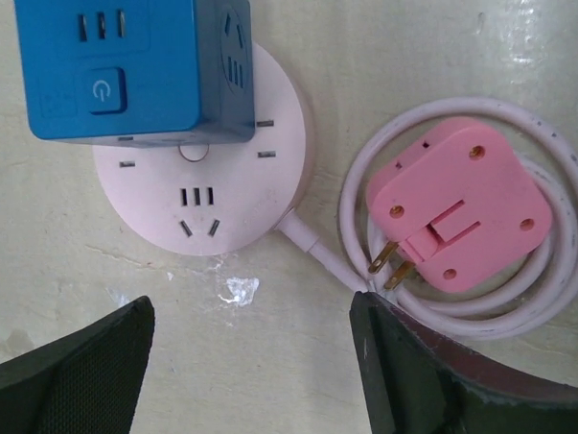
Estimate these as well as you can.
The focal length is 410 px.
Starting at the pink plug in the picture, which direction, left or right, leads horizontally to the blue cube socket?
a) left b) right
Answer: a
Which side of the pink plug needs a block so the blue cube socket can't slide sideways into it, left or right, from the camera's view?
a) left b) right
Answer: a
